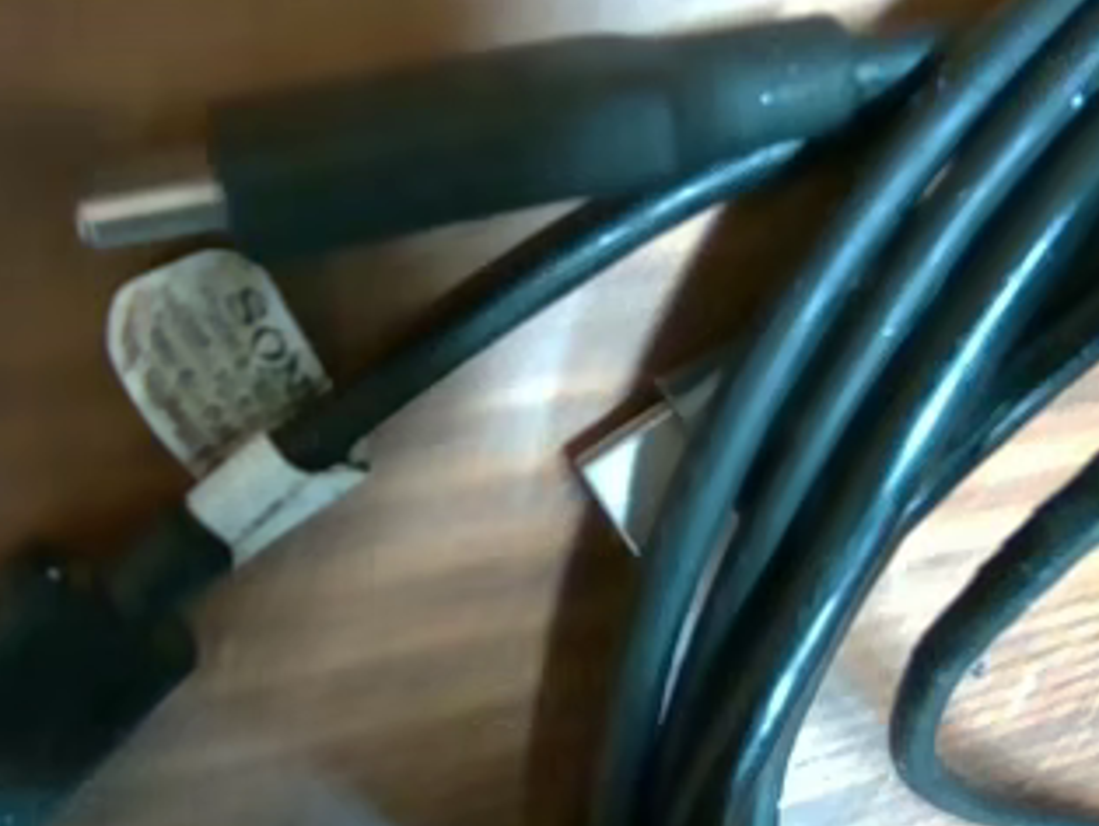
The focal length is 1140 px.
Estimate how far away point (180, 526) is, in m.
0.07
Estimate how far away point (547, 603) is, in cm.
8.2
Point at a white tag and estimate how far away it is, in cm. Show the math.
Pixel: (215, 358)
Edges: (159, 268), (258, 433)
Apparent size = sqrt((258 - 159)**2 + (433 - 268)**2) = 192 px
Real size ~ 1.1 cm
Distance from the camera = focal length * real size / apparent size = 1140 * 1.1 / 192 = 6.5 cm
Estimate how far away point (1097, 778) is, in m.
0.11
